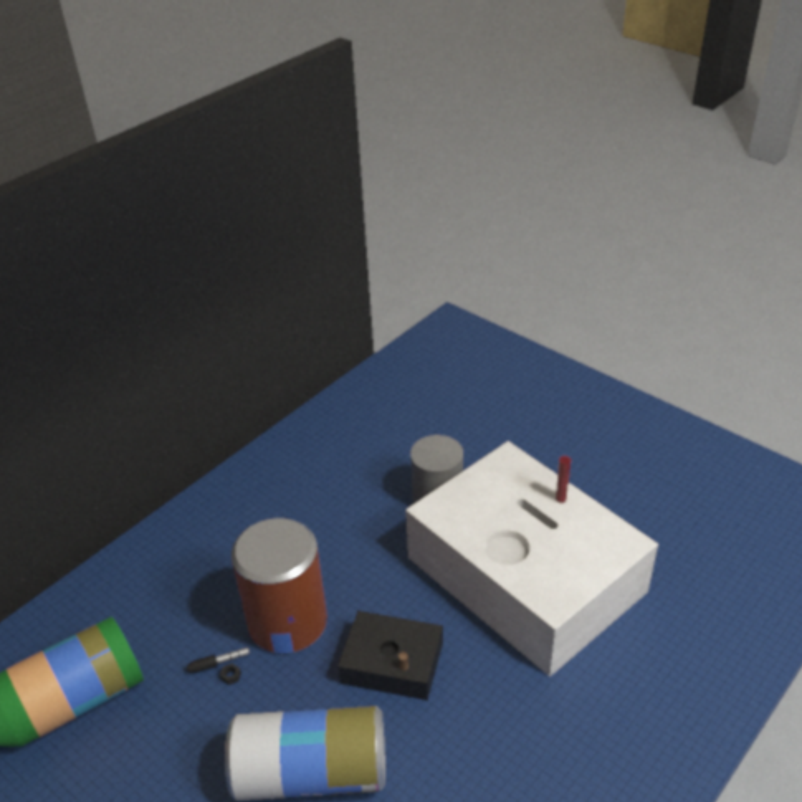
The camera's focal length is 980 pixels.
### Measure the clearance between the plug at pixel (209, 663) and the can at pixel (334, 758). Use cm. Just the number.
8.4

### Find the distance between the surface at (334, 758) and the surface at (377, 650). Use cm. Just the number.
12.7

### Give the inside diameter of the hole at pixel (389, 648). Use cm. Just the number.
1.7

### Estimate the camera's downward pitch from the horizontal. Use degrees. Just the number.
40

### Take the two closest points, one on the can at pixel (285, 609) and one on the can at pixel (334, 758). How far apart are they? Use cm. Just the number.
8.5

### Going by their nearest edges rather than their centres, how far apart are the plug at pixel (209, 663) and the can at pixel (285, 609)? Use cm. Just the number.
0.9

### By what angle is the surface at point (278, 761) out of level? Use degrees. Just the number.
39

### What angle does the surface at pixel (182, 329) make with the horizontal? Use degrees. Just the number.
90

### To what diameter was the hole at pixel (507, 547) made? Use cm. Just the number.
4.2

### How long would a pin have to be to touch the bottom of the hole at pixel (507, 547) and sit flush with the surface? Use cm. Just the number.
1.0

